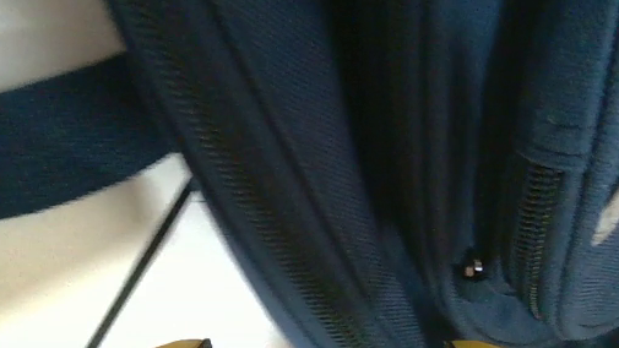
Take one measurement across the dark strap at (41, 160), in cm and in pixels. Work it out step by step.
True size: about 2.2 cm
Edge pixels: (22, 87), (53, 205)
Size in the image = sqrt((53 - 22)^2 + (205 - 87)^2) = 122 px
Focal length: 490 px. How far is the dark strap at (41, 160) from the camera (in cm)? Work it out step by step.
Depth = focal length * true size / size in the image = 490 * 2.2 / 122 = 8.8 cm
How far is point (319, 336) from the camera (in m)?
0.108
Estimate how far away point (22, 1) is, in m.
0.082
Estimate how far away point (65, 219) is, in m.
0.097
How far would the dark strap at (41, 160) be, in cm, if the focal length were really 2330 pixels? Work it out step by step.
Depth = focal length * true size / size in the image = 2330 * 2.2 / 122 = 42.0 cm
